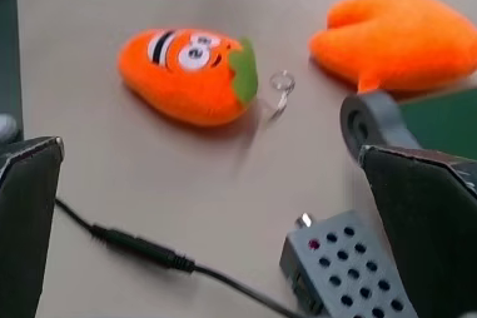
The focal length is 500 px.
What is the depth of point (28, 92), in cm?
34.1
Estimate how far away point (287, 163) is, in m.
0.29
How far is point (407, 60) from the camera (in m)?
0.30
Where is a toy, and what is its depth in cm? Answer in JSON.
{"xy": [188, 73], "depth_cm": 29.2}
